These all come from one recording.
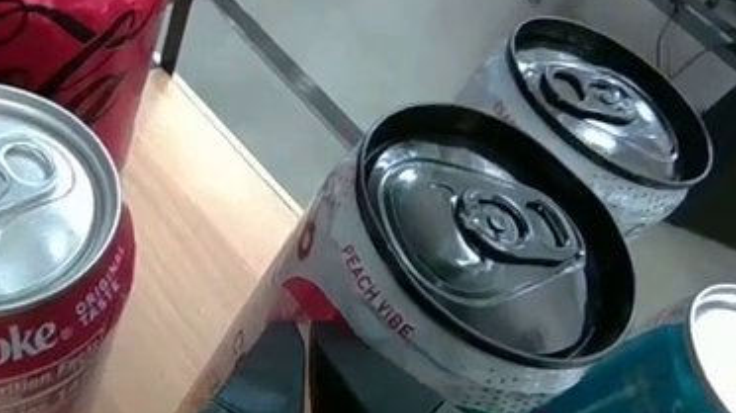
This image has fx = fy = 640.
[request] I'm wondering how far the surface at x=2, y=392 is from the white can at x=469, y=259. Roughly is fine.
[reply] about 9 centimeters
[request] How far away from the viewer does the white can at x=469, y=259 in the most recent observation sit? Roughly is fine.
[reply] about 11 centimeters
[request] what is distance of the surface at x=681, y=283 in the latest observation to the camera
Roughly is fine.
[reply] about 202 centimeters
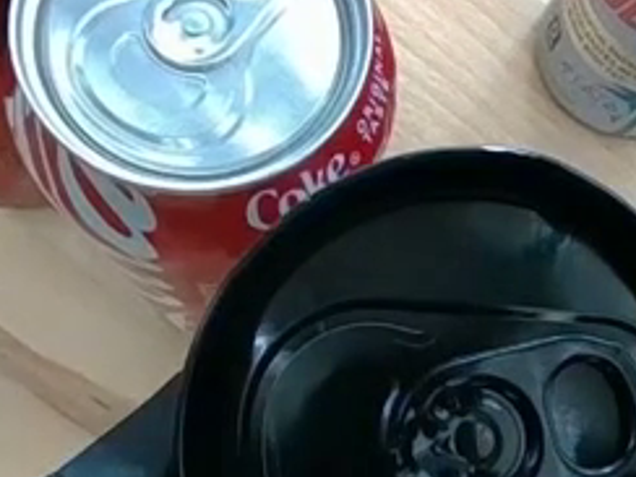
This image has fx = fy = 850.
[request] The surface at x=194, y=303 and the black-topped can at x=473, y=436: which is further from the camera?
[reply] the surface at x=194, y=303
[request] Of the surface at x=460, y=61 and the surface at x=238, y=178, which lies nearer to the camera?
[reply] the surface at x=238, y=178
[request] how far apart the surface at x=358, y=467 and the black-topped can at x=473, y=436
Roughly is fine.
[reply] about 1 centimeter
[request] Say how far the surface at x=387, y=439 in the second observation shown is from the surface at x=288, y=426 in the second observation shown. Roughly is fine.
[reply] about 1 centimeter
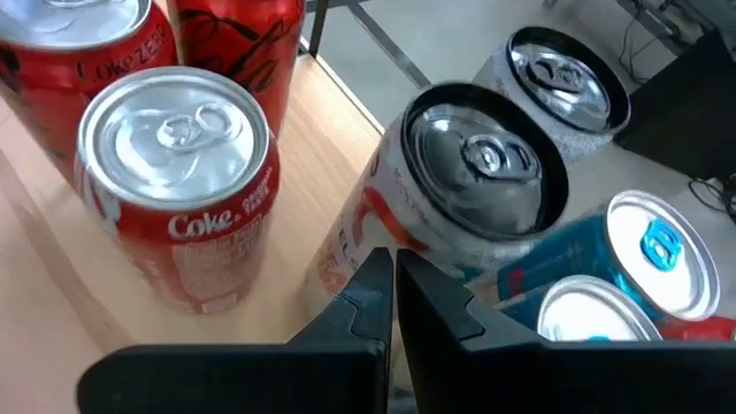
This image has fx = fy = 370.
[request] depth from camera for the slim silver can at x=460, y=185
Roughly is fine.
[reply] about 10 centimeters
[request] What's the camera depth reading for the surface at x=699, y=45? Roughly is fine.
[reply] about 165 centimeters
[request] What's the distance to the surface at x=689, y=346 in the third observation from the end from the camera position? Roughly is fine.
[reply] about 16 centimeters
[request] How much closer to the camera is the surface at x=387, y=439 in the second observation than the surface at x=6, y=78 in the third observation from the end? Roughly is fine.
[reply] 9 centimeters
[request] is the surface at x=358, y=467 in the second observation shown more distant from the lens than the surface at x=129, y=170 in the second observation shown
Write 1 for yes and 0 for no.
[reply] 0
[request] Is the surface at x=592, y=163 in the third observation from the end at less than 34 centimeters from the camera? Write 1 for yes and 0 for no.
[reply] 1
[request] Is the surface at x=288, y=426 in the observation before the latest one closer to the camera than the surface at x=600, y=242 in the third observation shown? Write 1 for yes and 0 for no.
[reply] 1
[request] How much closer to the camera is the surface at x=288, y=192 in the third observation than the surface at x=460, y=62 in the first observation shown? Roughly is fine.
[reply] 201 centimeters
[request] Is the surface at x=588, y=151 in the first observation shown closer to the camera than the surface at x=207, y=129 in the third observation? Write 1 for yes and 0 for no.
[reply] 0
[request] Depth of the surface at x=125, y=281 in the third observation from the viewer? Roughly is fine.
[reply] about 24 centimeters
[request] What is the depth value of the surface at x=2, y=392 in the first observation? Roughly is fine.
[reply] about 11 centimeters
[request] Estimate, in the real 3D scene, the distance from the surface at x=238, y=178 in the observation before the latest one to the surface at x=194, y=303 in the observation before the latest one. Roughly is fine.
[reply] about 5 centimeters
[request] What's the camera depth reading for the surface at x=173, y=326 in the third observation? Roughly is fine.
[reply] about 24 centimeters
